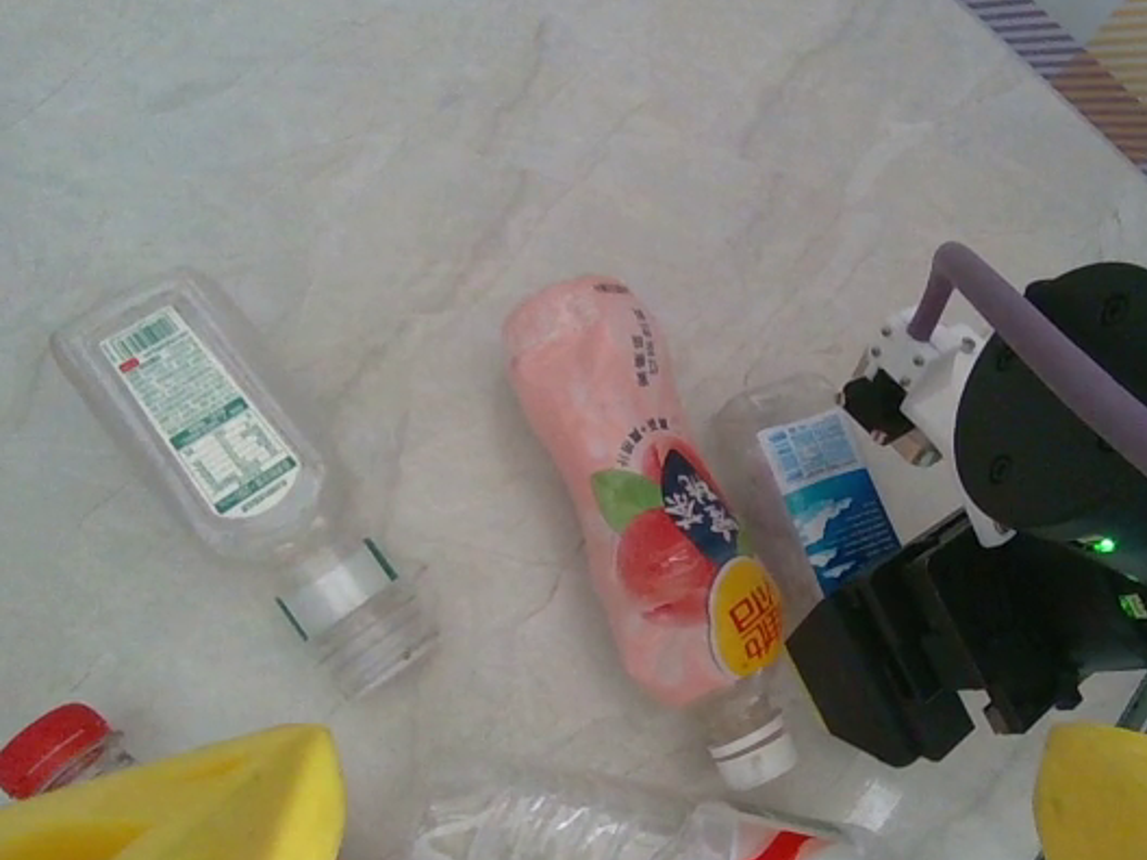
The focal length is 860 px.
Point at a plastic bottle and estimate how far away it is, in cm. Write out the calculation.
Position in the image: (166, 363)
Edge pixels: (119, 298), (403, 669)
Size in pixels = √((403 − 119)² + (669 − 298)²) = 467 px
True size ≈ 16.1 cm
Depth = focal length × true size / size in pixels = 860 × 16.1 / 467 = 29.6 cm
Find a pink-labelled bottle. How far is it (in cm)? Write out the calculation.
Position in the image: (691, 606)
Edge pixels: (563, 283), (763, 781)
Size in pixels = √((763 − 563)² + (781 − 283)²) = 537 px
True size ≈ 20.5 cm
Depth = focal length × true size / size in pixels = 860 × 20.5 / 537 = 32.8 cm
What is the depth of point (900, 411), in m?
0.27
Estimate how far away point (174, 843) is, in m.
0.07
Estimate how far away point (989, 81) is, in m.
0.53
